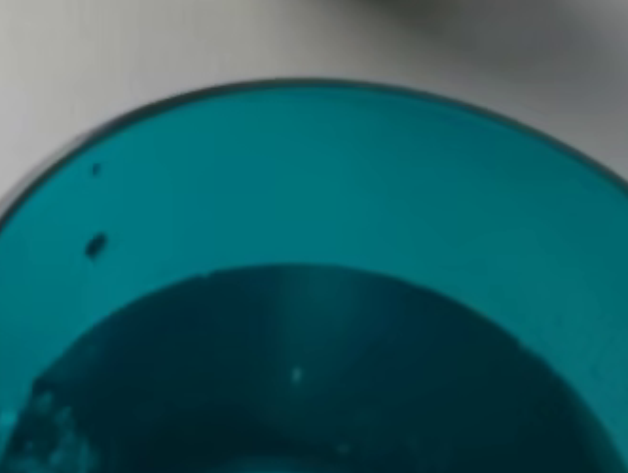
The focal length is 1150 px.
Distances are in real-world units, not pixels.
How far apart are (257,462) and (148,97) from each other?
130 millimetres

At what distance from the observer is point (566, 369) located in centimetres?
12.9

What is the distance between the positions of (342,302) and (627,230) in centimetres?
3.7

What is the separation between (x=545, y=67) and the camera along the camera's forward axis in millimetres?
289

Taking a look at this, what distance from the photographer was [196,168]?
0.119 metres

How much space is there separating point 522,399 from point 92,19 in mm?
180

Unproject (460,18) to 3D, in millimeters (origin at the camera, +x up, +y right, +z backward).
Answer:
(57, 38, -298)

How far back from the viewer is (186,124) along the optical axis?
0.114 meters

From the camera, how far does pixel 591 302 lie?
0.122 meters

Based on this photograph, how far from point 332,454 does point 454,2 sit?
176mm

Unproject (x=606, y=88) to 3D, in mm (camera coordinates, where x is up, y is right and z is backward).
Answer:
(37, 72, -286)

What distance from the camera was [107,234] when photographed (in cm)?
11.7

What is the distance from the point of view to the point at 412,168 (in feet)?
0.405

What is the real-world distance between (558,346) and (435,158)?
0.025 m

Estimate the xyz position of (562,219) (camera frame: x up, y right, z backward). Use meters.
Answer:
(0.002, 0.025, -0.120)

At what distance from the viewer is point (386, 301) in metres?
0.137

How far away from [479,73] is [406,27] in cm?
2.3

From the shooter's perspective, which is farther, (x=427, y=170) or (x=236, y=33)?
(x=236, y=33)

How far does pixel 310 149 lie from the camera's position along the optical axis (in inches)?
4.81

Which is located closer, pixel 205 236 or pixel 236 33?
pixel 205 236
